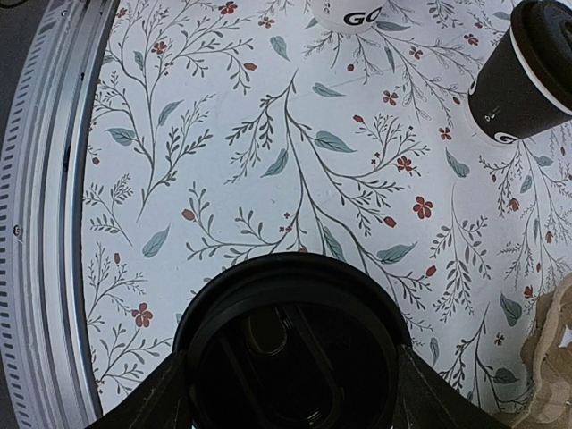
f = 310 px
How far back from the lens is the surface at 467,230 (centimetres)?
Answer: 21.0 centimeters
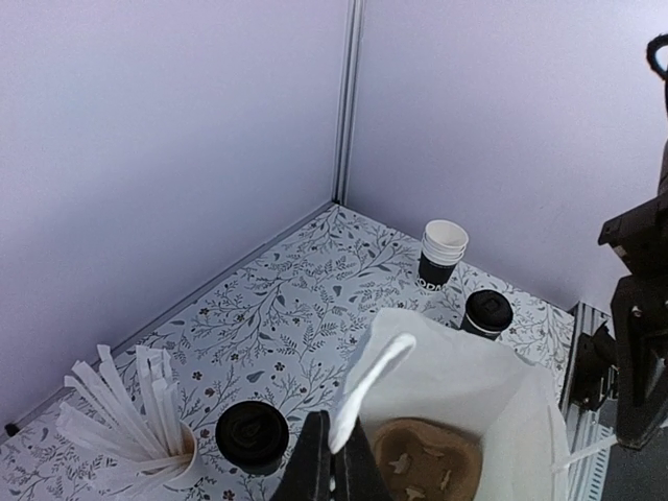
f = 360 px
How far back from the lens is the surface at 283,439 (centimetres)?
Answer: 36.9 centimeters
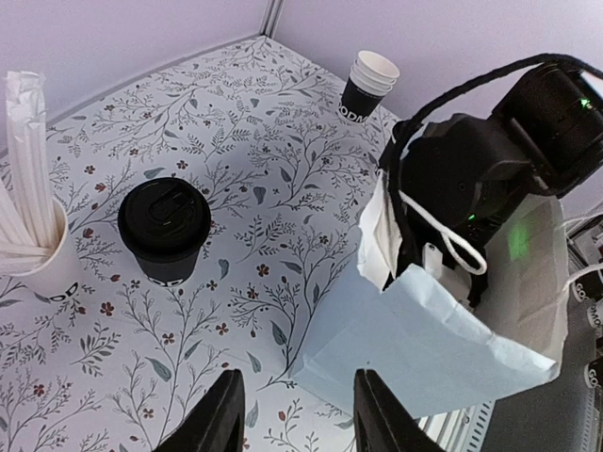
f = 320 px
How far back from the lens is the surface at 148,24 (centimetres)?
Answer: 48.6 centimeters
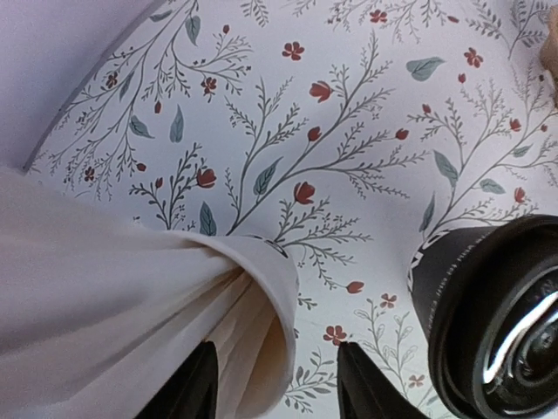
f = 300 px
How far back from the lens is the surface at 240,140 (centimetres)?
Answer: 21.3 centimeters
